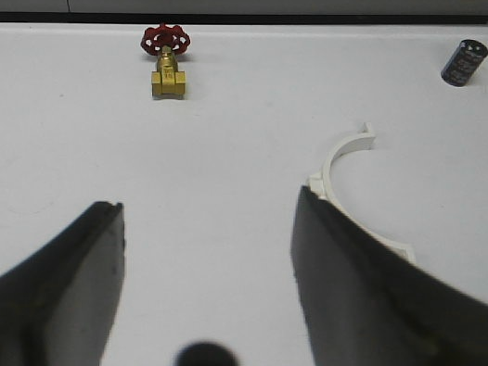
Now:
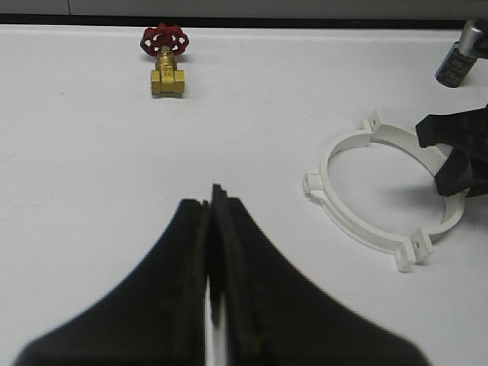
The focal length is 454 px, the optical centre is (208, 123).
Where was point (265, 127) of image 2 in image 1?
[267, 129]
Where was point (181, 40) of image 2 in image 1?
[182, 39]
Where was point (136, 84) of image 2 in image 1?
[137, 85]
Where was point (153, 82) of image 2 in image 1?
[154, 83]
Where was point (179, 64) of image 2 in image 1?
[180, 64]
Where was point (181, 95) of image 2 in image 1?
[182, 97]
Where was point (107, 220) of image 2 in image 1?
hidden
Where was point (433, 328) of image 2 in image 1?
hidden
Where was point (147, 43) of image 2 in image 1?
[148, 42]
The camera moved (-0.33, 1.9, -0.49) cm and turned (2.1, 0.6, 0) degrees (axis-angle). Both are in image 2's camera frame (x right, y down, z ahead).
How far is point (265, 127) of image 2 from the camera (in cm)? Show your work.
Match in image 1: (267, 129)
Lens distortion: small
Corrected for the turn = (267, 129) rotated by (-2.1, -0.6, 0) degrees = (262, 146)
Shift in y = 146 - 127 = 19 px
Pixels from centre = 146 - 123 = 23 px
Depth = (focal length × move down - pixels from centre × move ahead) / shift = (454 × 1.9 - 23 × (-0.49)) / 19 = (862.6 - (-11.27)) / 19 = 873.87 / 19 = 46.0 cm
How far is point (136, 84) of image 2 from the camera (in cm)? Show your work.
Match in image 1: (137, 85)
Lens distortion: small
Corrected for the turn = (137, 85) rotated by (-2.1, -0.6, 0) degrees = (132, 102)
Shift in y = 102 - 84 = 18 px
Pixels from centre = 102 - 123 = -21 px
Depth = (focal length × move down - pixels from centre × move ahead) / shift = (454 × 1.9 - (-21) × (-0.49)) / 18 = (862.6 - 10.29) / 18 = 852.31 / 18 = 47.4 cm
